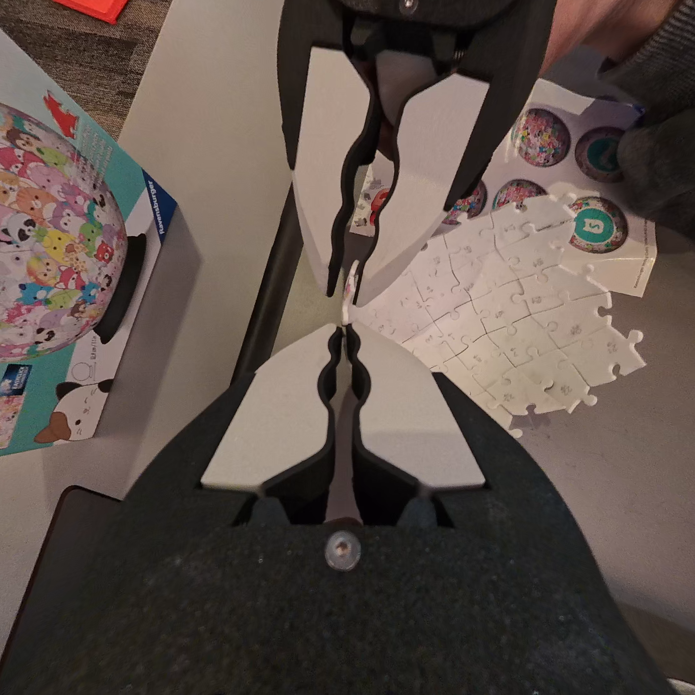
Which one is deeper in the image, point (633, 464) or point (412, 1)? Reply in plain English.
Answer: Point (633, 464).
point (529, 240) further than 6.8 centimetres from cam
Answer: yes
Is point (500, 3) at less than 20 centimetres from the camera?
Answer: yes
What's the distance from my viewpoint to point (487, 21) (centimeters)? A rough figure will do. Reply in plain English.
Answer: Point (487, 21) sits about 9 centimetres away.
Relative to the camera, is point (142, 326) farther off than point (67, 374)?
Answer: yes
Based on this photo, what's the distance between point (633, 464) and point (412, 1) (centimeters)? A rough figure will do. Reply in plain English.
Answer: The distance is about 27 centimetres.
